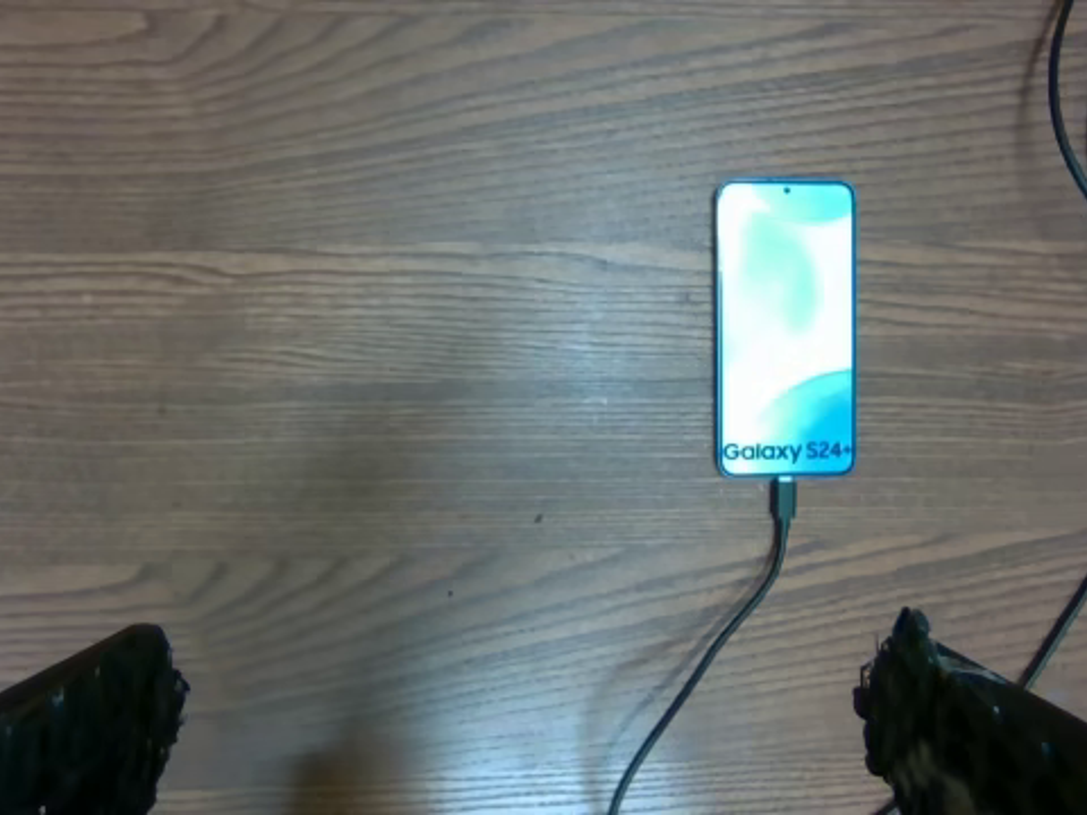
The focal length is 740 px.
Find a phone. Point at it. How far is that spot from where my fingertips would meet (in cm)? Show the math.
Where the fingertips would meet: pixel (529, 669), depth ≈ 9.5 cm
Phone: pixel (784, 216), depth ≈ 39.1 cm
Forward = object depth − fingertip depth = 39.1 − 9.5 = 29.6 cm
Right of the fingertips ≈ 13.3 cm
Down from the fingertips ≈ -13.7 cm
Distance = √(forward² + right² + down²) = √(29.6² + 13.3² + (-13.7)²) = 35.2 cm
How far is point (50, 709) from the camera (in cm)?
7.3
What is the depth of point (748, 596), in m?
0.404
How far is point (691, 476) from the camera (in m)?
0.400
